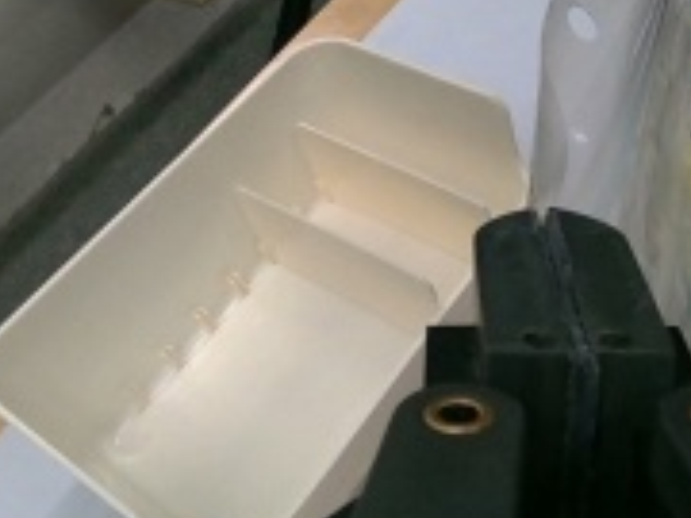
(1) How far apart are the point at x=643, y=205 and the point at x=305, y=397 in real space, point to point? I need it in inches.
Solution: 11.1
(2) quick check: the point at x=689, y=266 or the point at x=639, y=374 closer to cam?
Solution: point at x=639, y=374
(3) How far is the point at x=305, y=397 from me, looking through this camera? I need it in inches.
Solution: 16.3
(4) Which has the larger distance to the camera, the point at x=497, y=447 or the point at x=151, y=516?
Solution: point at x=151, y=516
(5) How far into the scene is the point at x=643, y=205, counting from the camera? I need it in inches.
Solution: 6.1
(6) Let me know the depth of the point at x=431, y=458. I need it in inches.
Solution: 2.6
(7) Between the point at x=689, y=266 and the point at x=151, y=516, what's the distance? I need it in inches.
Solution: 9.9
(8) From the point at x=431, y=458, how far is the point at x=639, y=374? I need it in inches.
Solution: 1.0
